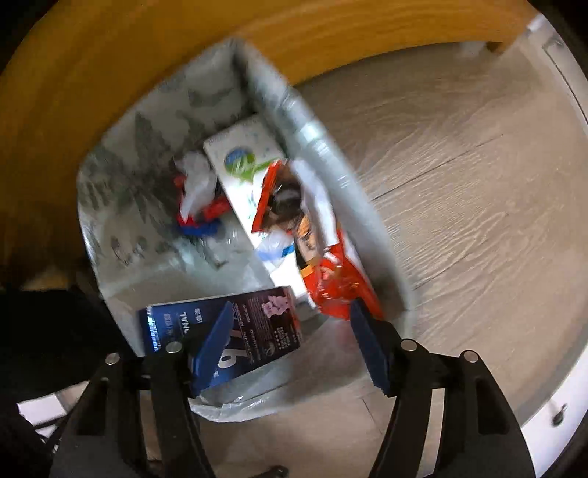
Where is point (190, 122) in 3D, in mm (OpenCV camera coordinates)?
(-97, -115, 177)

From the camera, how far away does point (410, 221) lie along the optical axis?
268mm

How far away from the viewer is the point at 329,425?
29.4 cm

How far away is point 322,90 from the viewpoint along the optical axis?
0.274 m

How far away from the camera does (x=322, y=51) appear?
0.195m

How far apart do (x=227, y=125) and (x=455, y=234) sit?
12.69 inches

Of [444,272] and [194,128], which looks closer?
[194,128]

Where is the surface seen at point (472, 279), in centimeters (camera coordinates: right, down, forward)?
(26.8, 5.4, 25.6)

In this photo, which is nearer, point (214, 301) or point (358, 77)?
point (214, 301)

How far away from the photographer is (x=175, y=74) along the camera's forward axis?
0.117 meters

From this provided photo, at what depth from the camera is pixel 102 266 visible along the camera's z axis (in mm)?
132

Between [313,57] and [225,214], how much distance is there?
21.9cm

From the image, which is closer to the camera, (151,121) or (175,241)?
(151,121)

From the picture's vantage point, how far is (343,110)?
0.273 metres

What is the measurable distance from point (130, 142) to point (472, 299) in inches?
18.44

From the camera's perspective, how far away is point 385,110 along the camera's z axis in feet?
0.872

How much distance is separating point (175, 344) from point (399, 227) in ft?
0.905

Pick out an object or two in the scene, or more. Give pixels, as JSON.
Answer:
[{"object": "lined bin", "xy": [331, 162]}]
